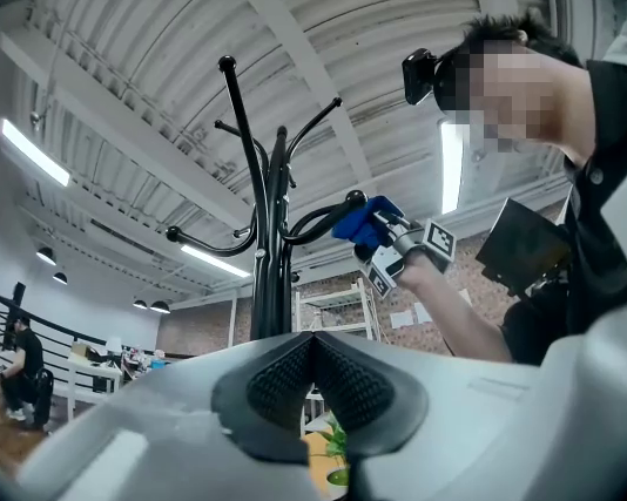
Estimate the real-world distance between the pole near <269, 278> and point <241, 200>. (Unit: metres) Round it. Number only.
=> 2.36
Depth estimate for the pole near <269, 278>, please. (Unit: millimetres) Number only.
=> 196
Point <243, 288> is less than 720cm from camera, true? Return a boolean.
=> true
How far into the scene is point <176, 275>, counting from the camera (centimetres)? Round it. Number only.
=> 376
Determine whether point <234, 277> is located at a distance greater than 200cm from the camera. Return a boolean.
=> true
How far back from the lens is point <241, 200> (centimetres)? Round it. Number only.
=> 224
